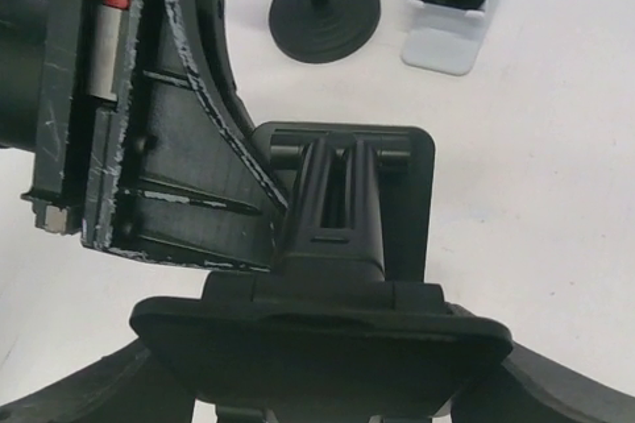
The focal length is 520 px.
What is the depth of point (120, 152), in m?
0.168
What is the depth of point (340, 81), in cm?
48.4
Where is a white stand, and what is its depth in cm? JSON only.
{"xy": [445, 38], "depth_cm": 46.9}
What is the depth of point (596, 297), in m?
0.381
